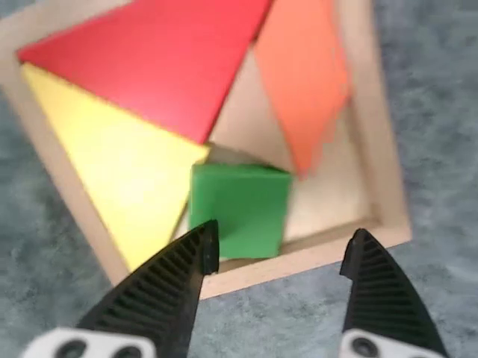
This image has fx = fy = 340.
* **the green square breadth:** 0.036 metres.
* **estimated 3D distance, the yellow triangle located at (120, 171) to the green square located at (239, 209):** 0.047 metres.
